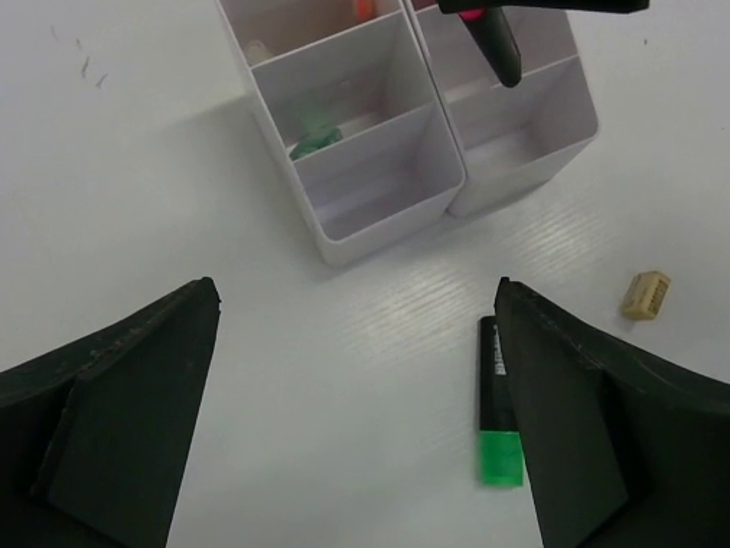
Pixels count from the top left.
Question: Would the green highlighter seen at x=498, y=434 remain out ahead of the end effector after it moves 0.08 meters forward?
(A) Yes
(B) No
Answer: (B)

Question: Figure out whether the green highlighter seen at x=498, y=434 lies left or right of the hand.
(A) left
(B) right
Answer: (B)

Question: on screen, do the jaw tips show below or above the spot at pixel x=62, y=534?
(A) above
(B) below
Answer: (A)

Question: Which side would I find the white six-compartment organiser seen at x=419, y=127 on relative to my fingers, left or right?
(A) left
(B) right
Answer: (B)

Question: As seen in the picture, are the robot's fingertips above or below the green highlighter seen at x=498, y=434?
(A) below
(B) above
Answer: (B)

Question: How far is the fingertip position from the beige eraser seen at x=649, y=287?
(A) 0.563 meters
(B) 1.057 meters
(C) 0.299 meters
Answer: (C)

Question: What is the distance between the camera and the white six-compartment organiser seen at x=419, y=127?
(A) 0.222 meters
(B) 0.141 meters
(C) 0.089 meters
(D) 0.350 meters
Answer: (D)

